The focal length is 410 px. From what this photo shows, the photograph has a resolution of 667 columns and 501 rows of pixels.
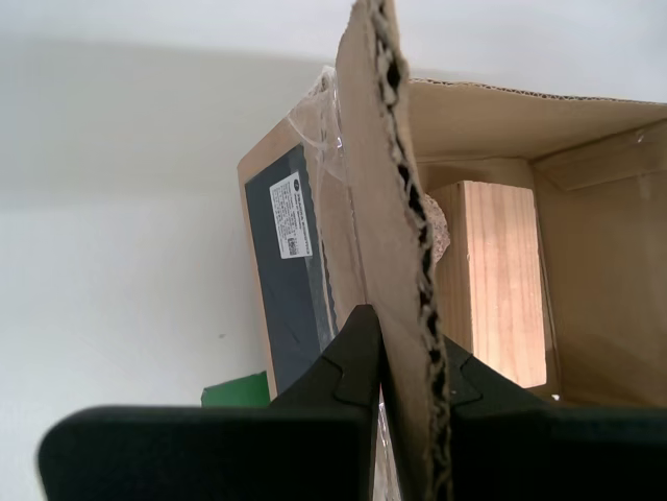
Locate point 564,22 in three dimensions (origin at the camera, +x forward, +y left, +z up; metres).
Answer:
(0.355, -0.196, 0.207)

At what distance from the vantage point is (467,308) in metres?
0.23

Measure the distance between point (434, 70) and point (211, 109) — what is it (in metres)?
0.16

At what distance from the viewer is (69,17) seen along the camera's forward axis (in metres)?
0.18

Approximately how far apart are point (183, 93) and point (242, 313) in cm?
11.5

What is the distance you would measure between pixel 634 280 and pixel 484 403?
0.27 meters

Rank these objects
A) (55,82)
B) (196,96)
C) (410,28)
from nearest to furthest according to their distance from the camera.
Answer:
(55,82) < (196,96) < (410,28)

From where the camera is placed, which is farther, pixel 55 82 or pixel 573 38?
pixel 573 38

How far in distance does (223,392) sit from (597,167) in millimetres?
273

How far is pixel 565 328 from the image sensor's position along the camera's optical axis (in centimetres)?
31.2

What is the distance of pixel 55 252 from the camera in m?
0.18

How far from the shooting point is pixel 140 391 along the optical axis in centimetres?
19.0

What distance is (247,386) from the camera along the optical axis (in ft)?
0.69

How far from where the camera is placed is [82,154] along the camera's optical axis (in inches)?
7.26

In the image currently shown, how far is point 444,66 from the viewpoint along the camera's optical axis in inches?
11.36

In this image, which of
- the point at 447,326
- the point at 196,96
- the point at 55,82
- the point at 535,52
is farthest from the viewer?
the point at 535,52

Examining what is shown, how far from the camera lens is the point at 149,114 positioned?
0.20 metres

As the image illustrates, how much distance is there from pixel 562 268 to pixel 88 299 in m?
0.31

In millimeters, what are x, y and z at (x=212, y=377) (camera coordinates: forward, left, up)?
(205, 64, -59)

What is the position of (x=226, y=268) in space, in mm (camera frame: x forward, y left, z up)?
(211, 58, -6)

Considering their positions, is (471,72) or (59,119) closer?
(59,119)

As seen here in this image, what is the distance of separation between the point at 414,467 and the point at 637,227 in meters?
0.26

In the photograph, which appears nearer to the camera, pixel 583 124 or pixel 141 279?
pixel 141 279
